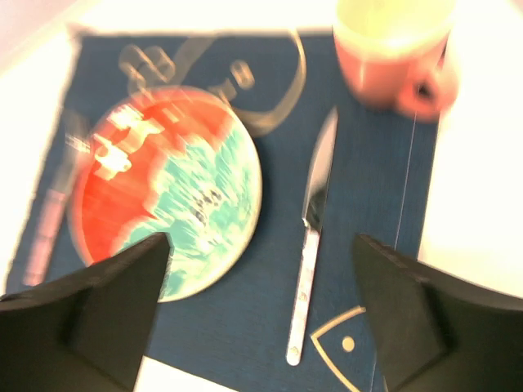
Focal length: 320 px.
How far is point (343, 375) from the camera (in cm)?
26.9
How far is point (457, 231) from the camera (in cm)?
26.6
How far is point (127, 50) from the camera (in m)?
0.420
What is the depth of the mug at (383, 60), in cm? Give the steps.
Actual size: about 7.4 cm
Edges: (338, 60), (443, 60)
Size in pixels = 443 - 338 = 105 px
Distance = focal length * actual size / size in pixels = 320 * 7.4 / 105 = 22.6 cm
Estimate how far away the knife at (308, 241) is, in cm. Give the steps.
Actual size: about 23.5 cm
Edges: (290, 363), (328, 114)
Size in pixels = sqrt((328 - 290)^2 + (363 - 114)^2) = 252 px
Distance = focal length * actual size / size in pixels = 320 * 23.5 / 252 = 29.8 cm
